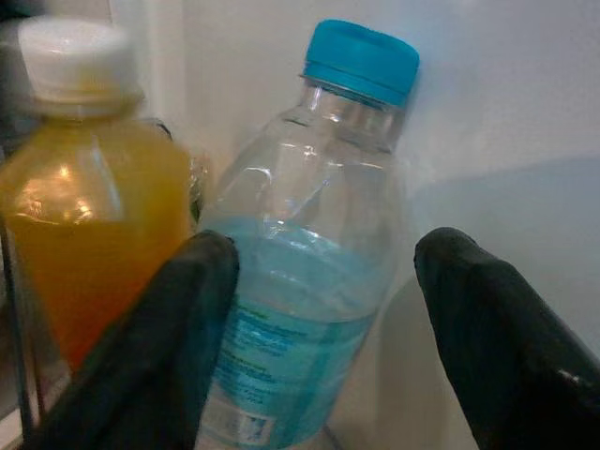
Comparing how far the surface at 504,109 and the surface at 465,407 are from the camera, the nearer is the surface at 465,407.
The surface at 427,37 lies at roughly 0.114 m from the camera.
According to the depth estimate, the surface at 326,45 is 0.103 m from the camera.
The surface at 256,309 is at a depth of 0.102 m.
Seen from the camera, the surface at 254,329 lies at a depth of 0.103 m.
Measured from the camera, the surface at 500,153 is 0.115 m away.
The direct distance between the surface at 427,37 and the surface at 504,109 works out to 0.031 m.
